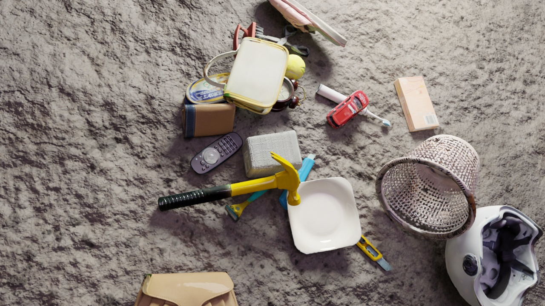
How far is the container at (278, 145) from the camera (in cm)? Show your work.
Opposite edges: (243, 158), (300, 149)
True span parallel to the image plane ≈ 13.2 cm
Span in the image = √((300 − 243)² + (158 − 149)²) = 58 px
Focal length ≈ 390 px
Depth = focal length × true span / span in the image = 390 × 13.2 / 58 = 88.8 cm
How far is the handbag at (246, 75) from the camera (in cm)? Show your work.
Opposite edges: (206, 64), (281, 88)
True span parallel to the image plane ≈ 18.1 cm
Span in the image = √((281 − 206)² + (88 − 64)²) = 79 px
Depth = focal length × true span / span in the image = 390 × 18.1 / 79 = 89.4 cm
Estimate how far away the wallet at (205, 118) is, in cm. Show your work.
Opposite edges: (182, 121), (234, 119)
True span parallel to the image plane ≈ 11.6 cm
Span in the image = √((234 − 182)² + (121 − 119)²) = 52 px
Depth = focal length × true span / span in the image = 390 × 11.6 / 52 = 87.0 cm
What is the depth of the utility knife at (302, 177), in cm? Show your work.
Opposite edges: (314, 154), (281, 205)
True span parallel to the image plane ≈ 14.5 cm
Span in the image = √((314 − 281)² + (205 − 154)²) = 61 px
Depth = focal length × true span / span in the image = 390 × 14.5 / 61 = 92.7 cm
